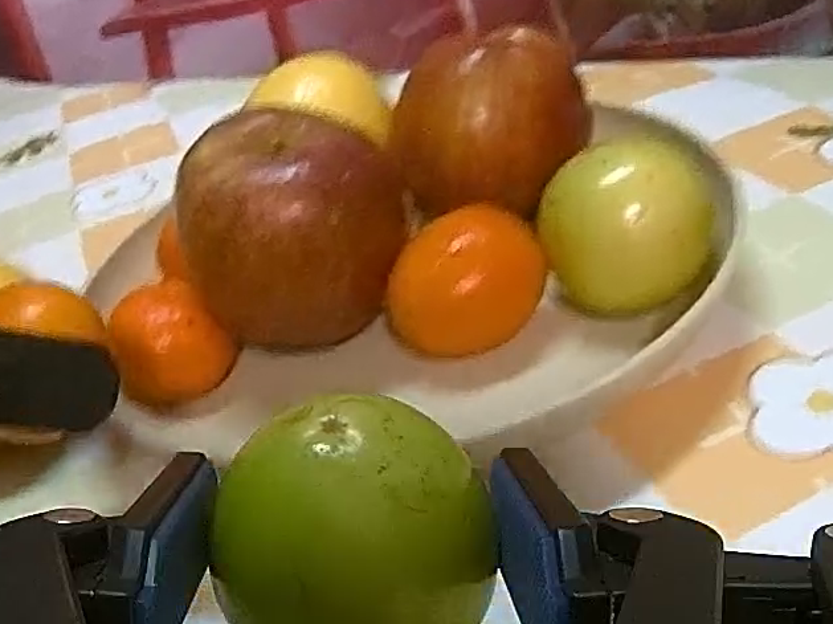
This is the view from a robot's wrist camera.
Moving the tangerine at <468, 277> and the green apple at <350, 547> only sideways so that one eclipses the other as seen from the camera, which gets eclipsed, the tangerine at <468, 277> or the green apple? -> The tangerine.
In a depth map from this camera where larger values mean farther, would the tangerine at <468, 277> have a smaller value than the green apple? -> No.
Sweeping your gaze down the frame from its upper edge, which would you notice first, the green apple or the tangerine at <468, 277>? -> The tangerine.
